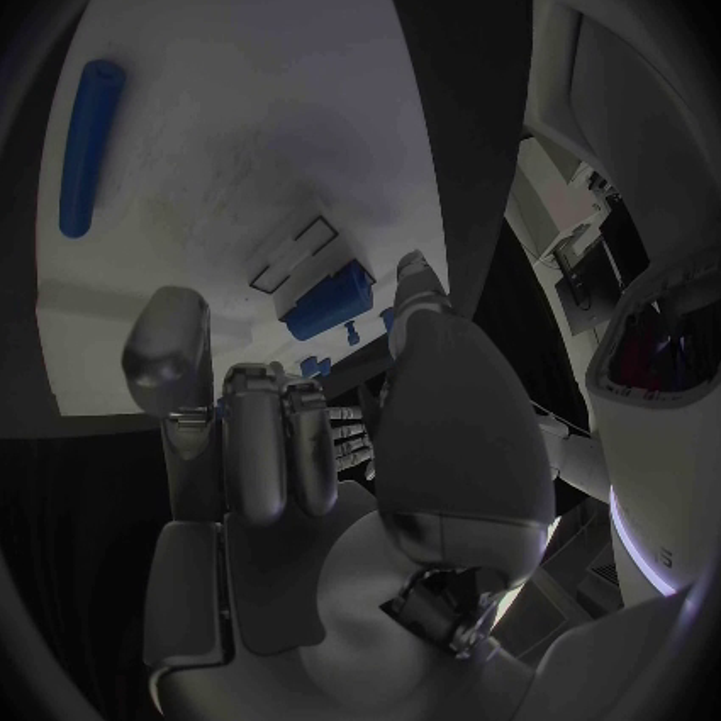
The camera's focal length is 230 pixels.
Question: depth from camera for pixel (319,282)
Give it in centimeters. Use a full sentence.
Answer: Pixel (319,282) sits 14.0 cm from the camera.

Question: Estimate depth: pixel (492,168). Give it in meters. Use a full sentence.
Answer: Pixel (492,168) is at a depth of 0.133 m.

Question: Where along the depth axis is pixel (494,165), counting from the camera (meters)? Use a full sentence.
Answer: Measured from the camera, pixel (494,165) is 0.130 m away.

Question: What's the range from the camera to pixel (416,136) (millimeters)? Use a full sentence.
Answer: Pixel (416,136) has a depth from the camera of 94 mm.

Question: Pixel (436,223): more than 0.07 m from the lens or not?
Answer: yes

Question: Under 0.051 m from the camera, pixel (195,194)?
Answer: no

